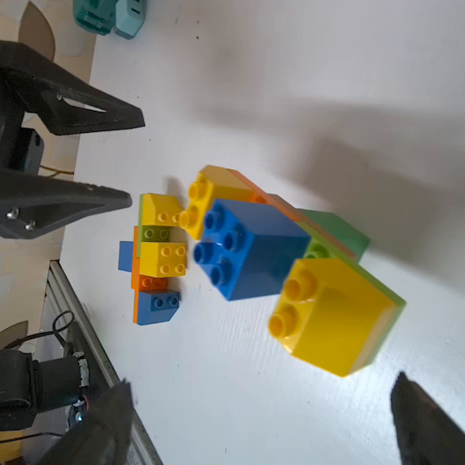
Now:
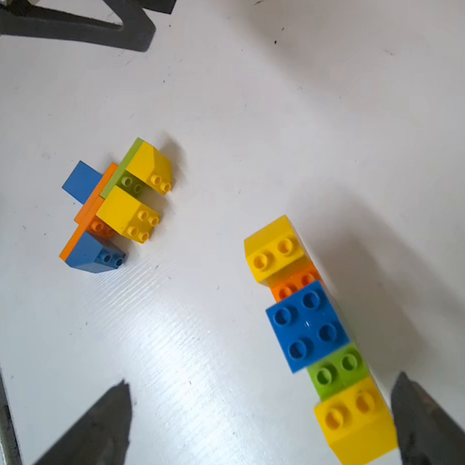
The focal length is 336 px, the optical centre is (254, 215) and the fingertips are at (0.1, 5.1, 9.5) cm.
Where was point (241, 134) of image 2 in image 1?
[206, 131]
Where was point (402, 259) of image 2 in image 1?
[372, 124]
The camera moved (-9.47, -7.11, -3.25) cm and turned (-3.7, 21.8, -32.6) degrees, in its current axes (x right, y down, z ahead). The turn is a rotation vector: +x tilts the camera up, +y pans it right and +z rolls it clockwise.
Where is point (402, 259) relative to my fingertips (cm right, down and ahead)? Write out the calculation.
Match in image 1: (372, 124)
Lens distortion: small
Corrected for the turn = (372, 124) rotated by (3.7, -21.8, 32.6) degrees = (280, 149)
Parallax in x = 280 - 402 = -122 px
Pixels from centre = 280 - 254 = 26 px
Depth = (focal length * move right - pixels from centre * move ahead) / parallax = (336 * (-9.47) - 26 * (-3.25)) / (-122) = (-3181.92 - (-84.5)) / (-122) = -3097.42 / (-122) = 25.4 cm
Right of the camera ~ 11.2 cm
Down from the camera ~ 3.1 cm
Offset = (right, down, depth) - fingertips = (11.2, 3.1, 25.4) - (0.1, 5.1, 9.5) = (11.1, -2.0, 15.9) cm
Would closing now pinch that exact spot? no
